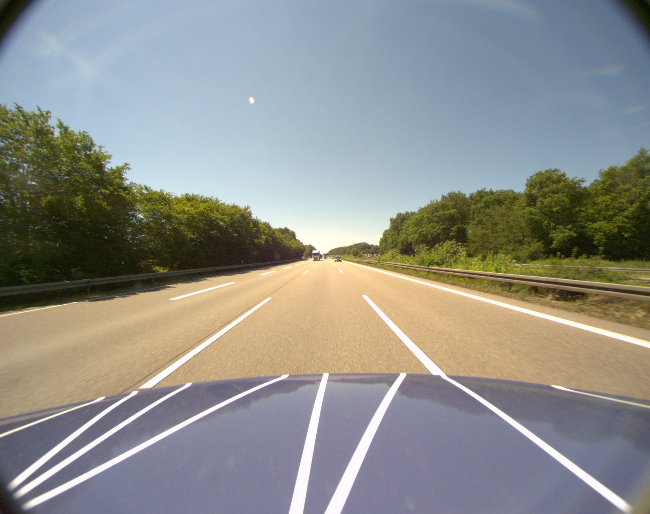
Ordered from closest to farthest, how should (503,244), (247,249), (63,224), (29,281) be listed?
(29,281) < (63,224) < (247,249) < (503,244)

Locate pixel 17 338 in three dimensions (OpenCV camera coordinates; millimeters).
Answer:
(-7025, 1796, 5191)

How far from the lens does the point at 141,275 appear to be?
53.7 ft

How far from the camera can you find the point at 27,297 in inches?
387

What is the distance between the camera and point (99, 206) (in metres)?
11.2

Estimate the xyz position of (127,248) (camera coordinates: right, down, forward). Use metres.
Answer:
(-12.69, -0.73, 14.57)

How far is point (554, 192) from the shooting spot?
37486mm

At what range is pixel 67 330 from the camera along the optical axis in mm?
5663

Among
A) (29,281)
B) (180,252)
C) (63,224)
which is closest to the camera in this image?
(29,281)

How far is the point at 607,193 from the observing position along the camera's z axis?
3625cm

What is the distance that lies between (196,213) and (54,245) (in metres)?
11.1

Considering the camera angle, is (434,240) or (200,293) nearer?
(200,293)

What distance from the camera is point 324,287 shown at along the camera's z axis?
11931mm

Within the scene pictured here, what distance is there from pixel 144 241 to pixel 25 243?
676 centimetres

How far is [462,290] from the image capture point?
10.1 metres

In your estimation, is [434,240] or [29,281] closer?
[29,281]

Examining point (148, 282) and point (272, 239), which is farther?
point (272, 239)

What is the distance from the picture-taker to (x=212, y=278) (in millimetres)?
18862

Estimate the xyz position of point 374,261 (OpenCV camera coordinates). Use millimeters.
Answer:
(6669, 213, 31555)

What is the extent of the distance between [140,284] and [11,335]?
36.2ft

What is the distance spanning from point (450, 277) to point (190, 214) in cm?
2107

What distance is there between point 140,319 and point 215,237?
2198cm

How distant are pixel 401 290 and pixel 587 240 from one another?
4947cm
